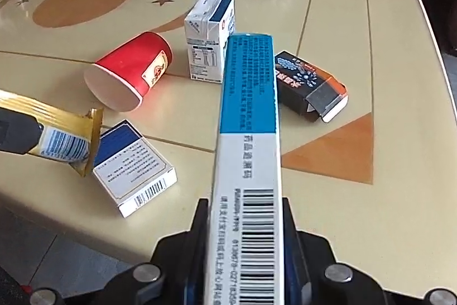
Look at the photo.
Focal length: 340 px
Rotating the image by a full turn, which half holds the red cup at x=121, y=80, right or left?
Left

For someone facing the lens head-on, which arm, right or left, would have to reach across their body to touch the red cup?
Left

